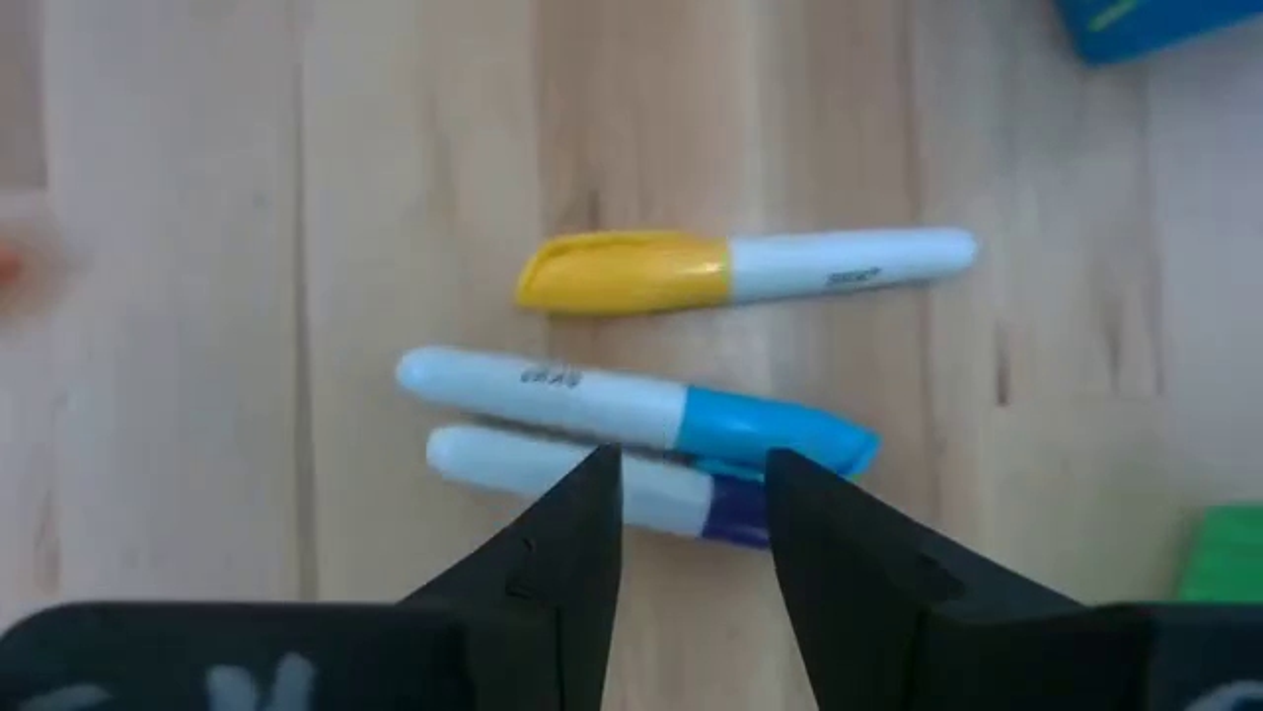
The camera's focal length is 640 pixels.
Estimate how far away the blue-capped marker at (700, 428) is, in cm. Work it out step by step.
Real span ≈ 8.7 cm
Edges: (396, 373), (868, 459)
Apparent span = √((868 - 396)² + (459 - 373)²) = 480 px
Depth = focal length · real span / apparent span = 640 · 8.7 / 480 = 11.6 cm
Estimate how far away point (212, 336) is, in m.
0.12
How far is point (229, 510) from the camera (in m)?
0.12
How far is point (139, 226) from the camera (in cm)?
11.5
